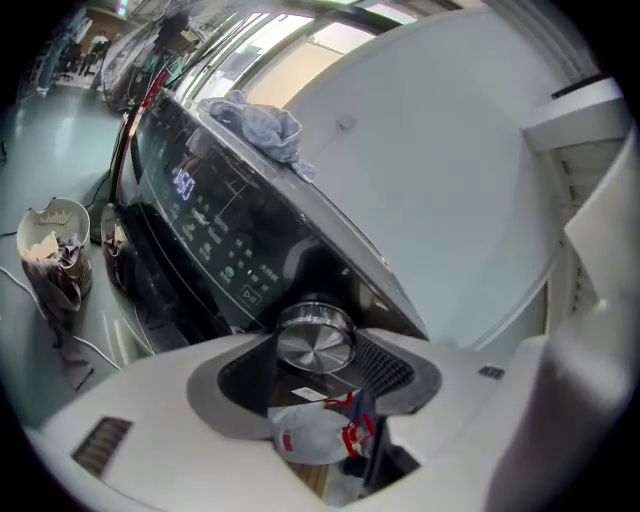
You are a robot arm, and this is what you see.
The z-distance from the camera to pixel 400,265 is 80.5 centimetres.
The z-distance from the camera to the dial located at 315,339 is 11.2 centimetres.
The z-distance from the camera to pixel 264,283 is 11.1 centimetres.
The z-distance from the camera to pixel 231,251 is 10.8 centimetres.
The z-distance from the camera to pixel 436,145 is 58.6 centimetres.
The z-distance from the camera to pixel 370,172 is 72.3 centimetres.
